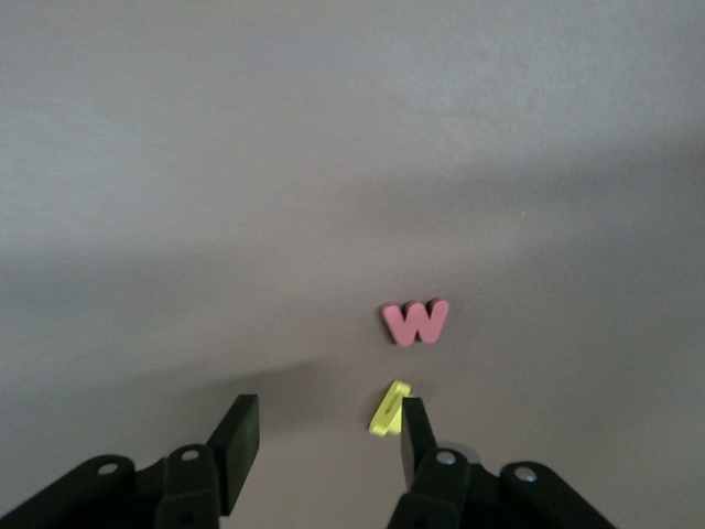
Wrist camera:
farther from lens, pixel 455,479 or the small yellow foam letter at 391,408: small yellow foam letter at 391,408
farther from lens, pixel 154,180 or pixel 398,402: pixel 398,402
viewer distance to pixel 424,212 (millimetres): 229
true distance pixel 455,479 to the small yellow foam letter at 391,408 (millimetres): 141
viewer distance to pixel 206,385 (millimetres): 234
estimated depth of pixel 446,168 (millimetres): 225
pixel 102,169 camera range (millimetres): 204
